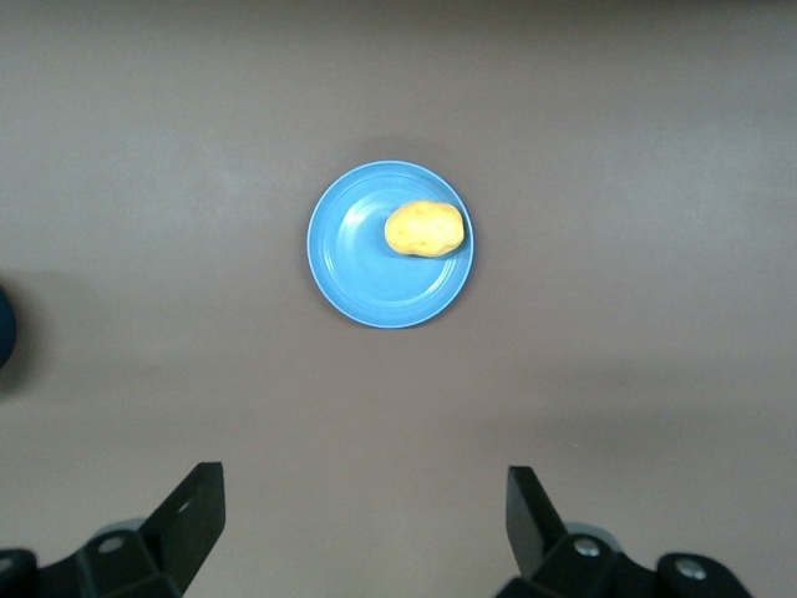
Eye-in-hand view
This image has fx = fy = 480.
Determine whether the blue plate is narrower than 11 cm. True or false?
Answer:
false
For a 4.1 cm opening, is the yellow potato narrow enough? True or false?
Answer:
false
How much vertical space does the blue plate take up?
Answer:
Its top is 1.8 cm up.
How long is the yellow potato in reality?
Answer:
It measures roughly 9.0 cm.
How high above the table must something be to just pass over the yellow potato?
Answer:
Its top is 5.1 cm up.
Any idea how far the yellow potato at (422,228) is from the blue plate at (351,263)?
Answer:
Estimated: 10.4 cm.
